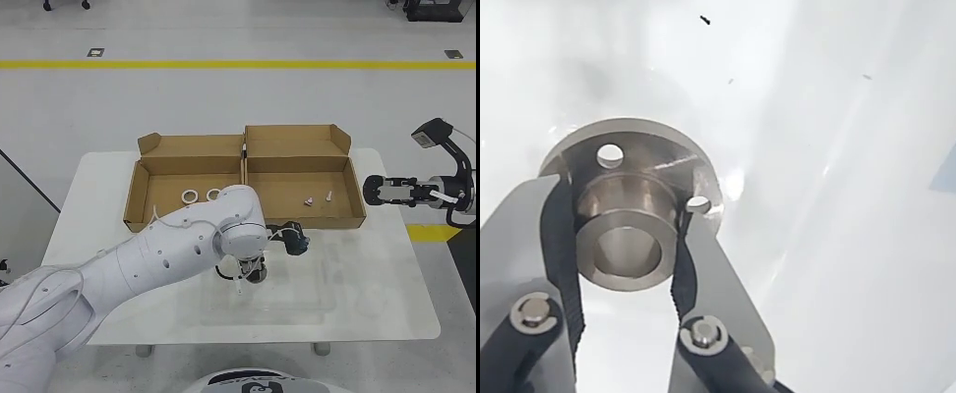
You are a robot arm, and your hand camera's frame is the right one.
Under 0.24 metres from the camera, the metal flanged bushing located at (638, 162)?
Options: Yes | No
Yes
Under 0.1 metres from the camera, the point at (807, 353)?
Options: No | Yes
No
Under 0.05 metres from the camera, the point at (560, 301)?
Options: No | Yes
No
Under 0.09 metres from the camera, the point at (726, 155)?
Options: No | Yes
No
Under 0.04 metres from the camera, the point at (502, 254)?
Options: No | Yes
No
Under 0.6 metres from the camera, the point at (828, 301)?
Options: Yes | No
Yes
